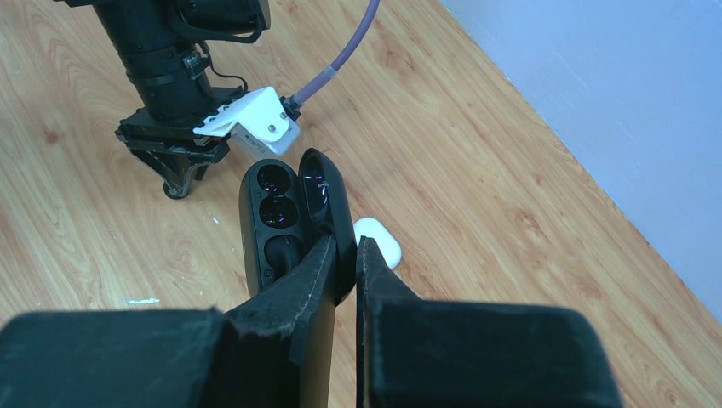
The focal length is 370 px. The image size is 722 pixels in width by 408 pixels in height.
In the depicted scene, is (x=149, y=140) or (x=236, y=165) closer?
(x=149, y=140)

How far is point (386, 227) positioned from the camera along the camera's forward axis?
0.45 metres

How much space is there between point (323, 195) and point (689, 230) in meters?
0.58

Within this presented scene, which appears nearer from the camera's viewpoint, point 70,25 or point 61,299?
point 61,299

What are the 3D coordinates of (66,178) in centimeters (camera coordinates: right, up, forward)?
(-30.9, 2.5, 38.5)

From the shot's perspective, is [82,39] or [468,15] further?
[468,15]

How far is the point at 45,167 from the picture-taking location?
0.38 m

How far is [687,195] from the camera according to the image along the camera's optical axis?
468 mm

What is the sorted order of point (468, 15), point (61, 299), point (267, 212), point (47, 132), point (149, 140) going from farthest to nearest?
point (468, 15)
point (47, 132)
point (61, 299)
point (149, 140)
point (267, 212)

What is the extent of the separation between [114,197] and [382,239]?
29.5 cm

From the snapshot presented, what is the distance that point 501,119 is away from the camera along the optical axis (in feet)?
1.83

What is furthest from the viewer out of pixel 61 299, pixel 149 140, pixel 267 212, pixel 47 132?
pixel 47 132

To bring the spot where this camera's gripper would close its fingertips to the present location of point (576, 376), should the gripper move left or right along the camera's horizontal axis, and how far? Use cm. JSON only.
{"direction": "right", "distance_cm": 2.4}

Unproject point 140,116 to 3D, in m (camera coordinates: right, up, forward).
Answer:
(-0.188, 0.074, 0.315)

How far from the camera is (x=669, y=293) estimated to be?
515mm

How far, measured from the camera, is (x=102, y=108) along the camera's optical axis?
0.42 m

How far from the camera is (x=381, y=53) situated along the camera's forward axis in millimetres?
547

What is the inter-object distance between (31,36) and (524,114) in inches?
26.25

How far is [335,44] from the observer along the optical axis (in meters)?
0.53

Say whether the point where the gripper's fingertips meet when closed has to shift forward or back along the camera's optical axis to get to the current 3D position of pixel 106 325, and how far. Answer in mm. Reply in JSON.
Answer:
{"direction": "back", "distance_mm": 116}

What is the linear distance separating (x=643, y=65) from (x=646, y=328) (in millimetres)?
343

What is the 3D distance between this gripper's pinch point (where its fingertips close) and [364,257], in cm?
3.6

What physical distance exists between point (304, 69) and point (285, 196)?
400 millimetres

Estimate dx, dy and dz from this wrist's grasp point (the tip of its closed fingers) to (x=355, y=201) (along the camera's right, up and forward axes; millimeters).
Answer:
(4, 18, 303)

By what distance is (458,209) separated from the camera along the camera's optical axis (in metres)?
0.48

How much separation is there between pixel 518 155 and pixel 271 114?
0.40 meters

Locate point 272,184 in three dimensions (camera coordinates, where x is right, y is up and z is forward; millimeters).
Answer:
(-35, 7, 152)
